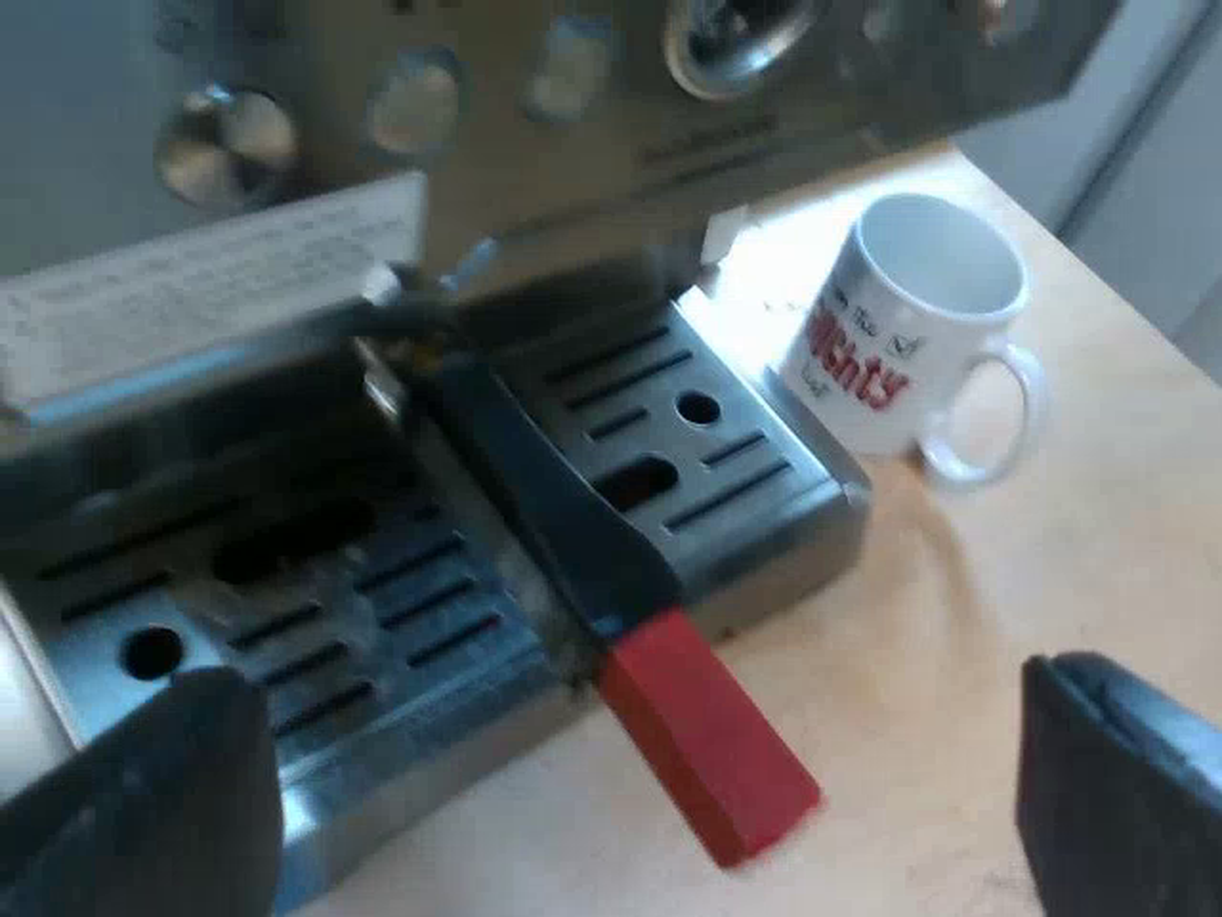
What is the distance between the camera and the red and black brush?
0.219 m
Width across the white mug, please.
0.106 m
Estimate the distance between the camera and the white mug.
0.558 m
